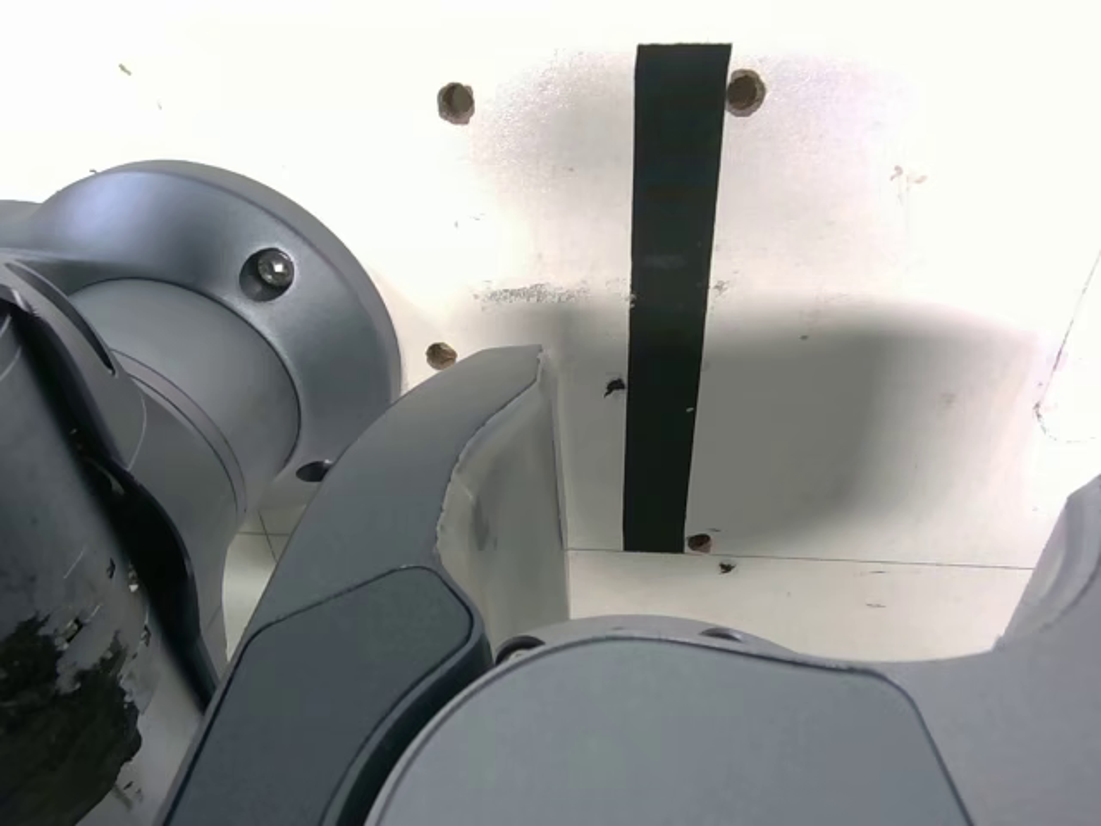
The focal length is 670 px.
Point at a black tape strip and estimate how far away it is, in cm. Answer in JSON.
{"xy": [676, 293], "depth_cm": 17.5}
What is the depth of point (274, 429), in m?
0.17
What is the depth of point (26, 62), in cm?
15.7
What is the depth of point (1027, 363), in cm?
17.7
